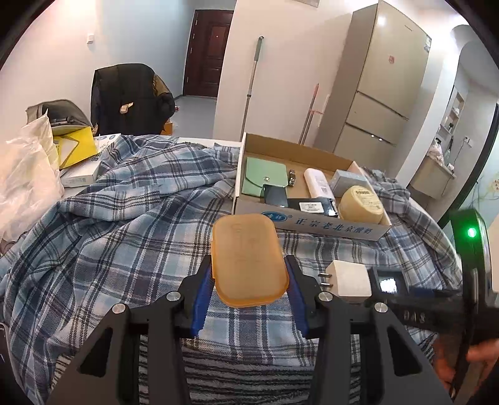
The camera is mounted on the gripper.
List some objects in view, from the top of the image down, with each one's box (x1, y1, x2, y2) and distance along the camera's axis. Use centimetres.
cardboard box: [232, 133, 392, 241], 36.1 cm
green wallet: [242, 157, 288, 197], 30.6 cm
white plastic bottle: [304, 168, 335, 202], 30.9 cm
small gray box: [329, 170, 369, 198], 29.1 cm
round yellow container: [338, 185, 384, 224], 23.9 cm
white power adapter: [325, 260, 372, 303], 17.5 cm

